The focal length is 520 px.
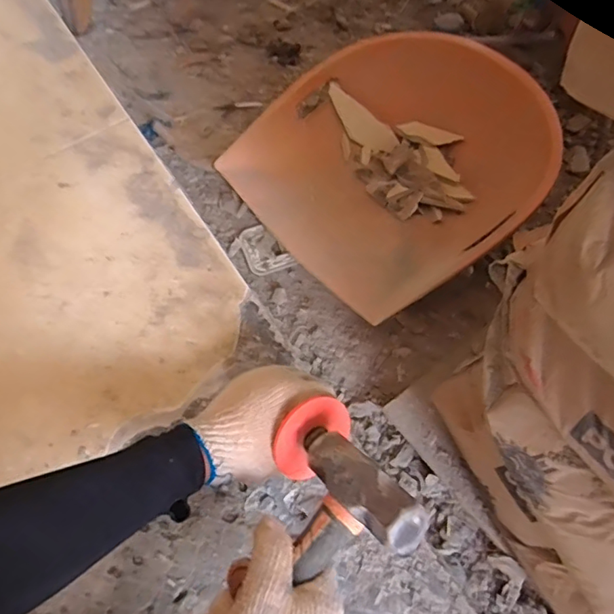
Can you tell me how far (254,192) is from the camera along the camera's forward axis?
0.797m

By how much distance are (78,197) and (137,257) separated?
14.5 cm

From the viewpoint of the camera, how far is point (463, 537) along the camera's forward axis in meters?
0.583

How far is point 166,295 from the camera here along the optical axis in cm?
63.6

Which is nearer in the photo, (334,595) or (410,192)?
(334,595)

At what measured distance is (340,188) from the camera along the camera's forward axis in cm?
82.0

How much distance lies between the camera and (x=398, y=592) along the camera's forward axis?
493mm

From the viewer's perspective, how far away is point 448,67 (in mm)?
807

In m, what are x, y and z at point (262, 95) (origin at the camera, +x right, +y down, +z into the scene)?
(-0.084, -0.402, 0.987)

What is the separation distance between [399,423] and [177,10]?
1.005 metres

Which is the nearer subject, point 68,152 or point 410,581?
point 410,581

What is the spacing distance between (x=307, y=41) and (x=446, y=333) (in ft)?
2.463

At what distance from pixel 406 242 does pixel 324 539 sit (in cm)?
48.8

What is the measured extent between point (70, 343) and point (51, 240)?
16.2 cm

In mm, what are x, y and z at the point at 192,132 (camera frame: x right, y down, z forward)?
(-203, -310, 924)

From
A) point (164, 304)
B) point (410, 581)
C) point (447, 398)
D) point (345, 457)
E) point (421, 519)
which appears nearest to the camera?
point (421, 519)

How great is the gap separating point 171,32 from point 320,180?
0.556 metres

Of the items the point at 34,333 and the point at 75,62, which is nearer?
the point at 34,333

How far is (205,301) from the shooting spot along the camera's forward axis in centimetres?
63.0

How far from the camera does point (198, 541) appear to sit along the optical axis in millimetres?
519

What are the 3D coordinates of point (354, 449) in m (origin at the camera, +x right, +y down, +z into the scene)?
(0.036, 0.109, 0.397)

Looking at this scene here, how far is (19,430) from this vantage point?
0.582 m

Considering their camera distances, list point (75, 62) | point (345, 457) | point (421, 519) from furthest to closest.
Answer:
point (75, 62) → point (345, 457) → point (421, 519)
